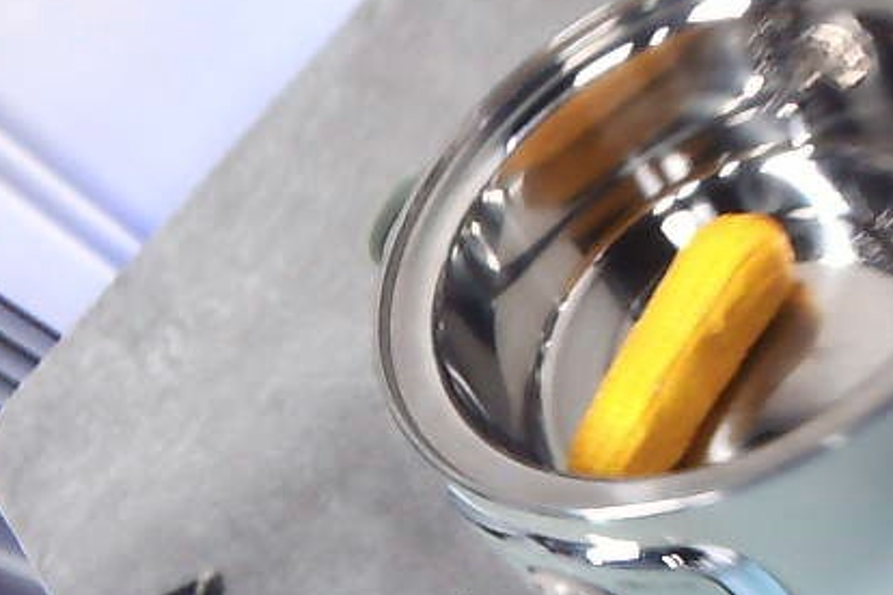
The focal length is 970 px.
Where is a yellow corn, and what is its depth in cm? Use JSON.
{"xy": [691, 339], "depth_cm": 35.9}
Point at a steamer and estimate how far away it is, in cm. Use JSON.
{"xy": [883, 522], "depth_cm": 28.1}
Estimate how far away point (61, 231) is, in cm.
126.7
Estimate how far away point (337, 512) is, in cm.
52.0
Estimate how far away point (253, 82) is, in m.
1.27
